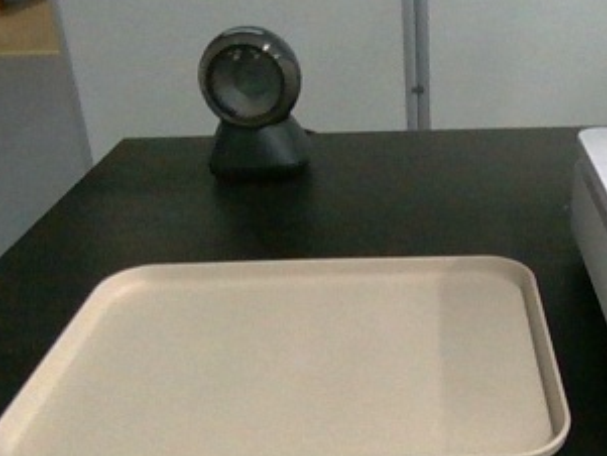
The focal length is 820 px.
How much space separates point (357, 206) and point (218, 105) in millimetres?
173

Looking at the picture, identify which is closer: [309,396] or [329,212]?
[309,396]

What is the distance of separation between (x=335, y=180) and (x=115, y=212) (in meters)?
0.197

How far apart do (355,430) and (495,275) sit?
18.9cm

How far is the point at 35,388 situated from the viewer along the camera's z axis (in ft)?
1.628

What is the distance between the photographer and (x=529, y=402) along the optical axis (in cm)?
43.5

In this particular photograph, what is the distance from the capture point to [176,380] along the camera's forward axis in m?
0.502

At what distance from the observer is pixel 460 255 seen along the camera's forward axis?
0.610 meters

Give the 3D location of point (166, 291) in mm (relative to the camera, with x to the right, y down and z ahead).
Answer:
(-97, 47, 607)

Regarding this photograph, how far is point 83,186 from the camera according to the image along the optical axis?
82.5 cm

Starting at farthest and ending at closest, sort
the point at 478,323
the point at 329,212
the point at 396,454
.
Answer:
the point at 329,212
the point at 478,323
the point at 396,454

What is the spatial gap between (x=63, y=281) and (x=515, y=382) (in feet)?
1.175

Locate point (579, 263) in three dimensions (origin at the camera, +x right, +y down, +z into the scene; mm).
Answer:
(202, 25, 575)

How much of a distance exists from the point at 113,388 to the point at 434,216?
308 millimetres

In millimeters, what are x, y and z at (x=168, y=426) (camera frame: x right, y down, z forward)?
(-74, 111, 461)

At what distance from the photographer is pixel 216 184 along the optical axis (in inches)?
31.17

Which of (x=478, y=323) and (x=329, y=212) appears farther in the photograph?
(x=329, y=212)

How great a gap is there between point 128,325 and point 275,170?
0.273m

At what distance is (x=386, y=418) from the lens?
0.441 m

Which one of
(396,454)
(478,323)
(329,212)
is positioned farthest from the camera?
(329,212)

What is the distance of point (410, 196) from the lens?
2.394 ft

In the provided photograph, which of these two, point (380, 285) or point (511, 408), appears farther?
point (380, 285)

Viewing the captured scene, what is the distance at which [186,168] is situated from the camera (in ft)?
2.753
